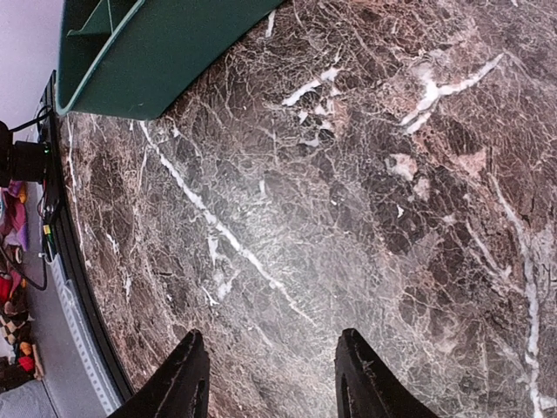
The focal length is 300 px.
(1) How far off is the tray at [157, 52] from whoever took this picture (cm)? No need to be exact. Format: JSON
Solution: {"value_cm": 16}
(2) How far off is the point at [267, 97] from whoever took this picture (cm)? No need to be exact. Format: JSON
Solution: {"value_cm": 18}
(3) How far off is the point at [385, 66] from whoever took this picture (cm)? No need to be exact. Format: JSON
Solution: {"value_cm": 14}
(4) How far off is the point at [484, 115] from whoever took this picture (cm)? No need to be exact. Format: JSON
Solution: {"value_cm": 11}
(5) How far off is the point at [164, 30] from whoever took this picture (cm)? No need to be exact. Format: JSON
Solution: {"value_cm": 15}
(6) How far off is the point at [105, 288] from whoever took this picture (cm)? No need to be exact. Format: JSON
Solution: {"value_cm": 28}
